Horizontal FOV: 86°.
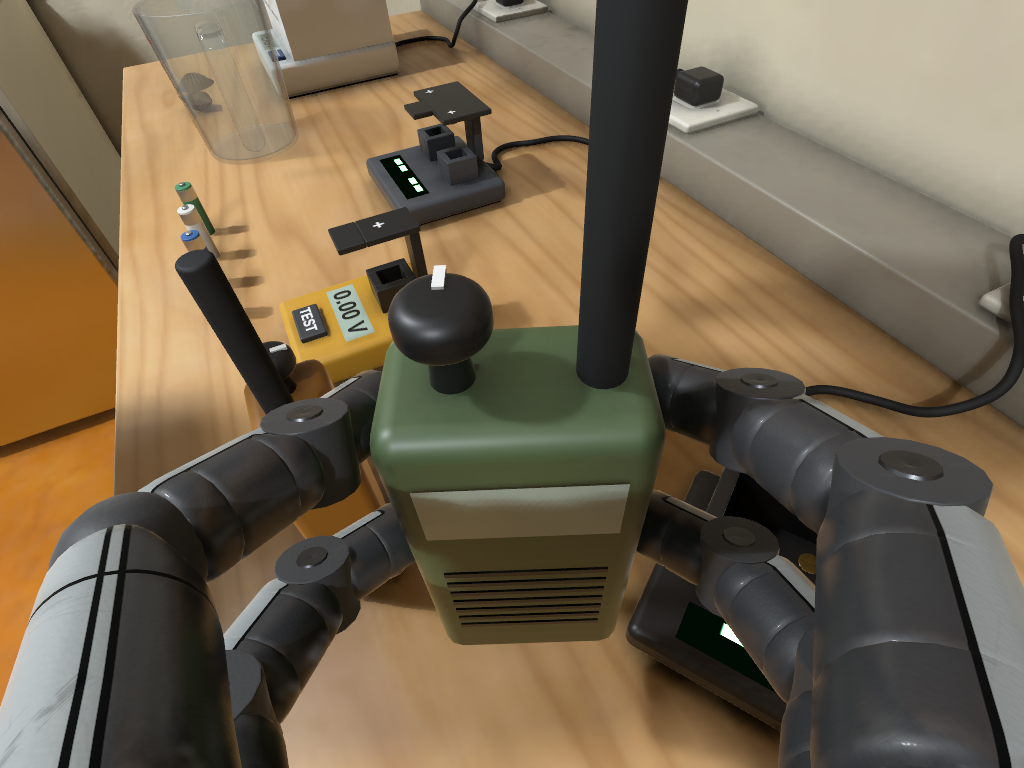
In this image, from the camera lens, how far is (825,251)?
400 millimetres

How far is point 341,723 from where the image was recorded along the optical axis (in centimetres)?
24.0

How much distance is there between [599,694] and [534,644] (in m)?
0.035

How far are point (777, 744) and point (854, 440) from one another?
21.1 cm

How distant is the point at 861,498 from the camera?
0.070 meters

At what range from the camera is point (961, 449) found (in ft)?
1.037

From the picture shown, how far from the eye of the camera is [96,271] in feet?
4.083

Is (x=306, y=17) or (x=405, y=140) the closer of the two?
(x=405, y=140)

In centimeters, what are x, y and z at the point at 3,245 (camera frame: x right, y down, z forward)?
(-105.7, -28.8, 113.5)

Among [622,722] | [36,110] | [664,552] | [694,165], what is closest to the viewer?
[664,552]

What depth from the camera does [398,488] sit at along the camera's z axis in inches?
4.13

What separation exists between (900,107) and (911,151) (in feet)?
0.111

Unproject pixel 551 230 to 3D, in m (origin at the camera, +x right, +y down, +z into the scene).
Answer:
(0.036, -0.138, 0.491)

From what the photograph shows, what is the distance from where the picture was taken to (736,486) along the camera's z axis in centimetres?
26.4

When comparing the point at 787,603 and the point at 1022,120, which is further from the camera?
the point at 1022,120

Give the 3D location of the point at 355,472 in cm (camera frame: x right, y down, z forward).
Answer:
(-3.1, 1.7, 10.7)

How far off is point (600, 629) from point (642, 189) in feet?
0.455

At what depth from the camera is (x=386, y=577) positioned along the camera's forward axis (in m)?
0.129

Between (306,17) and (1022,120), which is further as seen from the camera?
(306,17)

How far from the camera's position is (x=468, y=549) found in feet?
0.408

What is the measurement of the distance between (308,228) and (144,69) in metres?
0.616

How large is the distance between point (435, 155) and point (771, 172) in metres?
0.308

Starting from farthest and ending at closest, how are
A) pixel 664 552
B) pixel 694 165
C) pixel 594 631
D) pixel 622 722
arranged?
pixel 694 165 → pixel 622 722 → pixel 594 631 → pixel 664 552
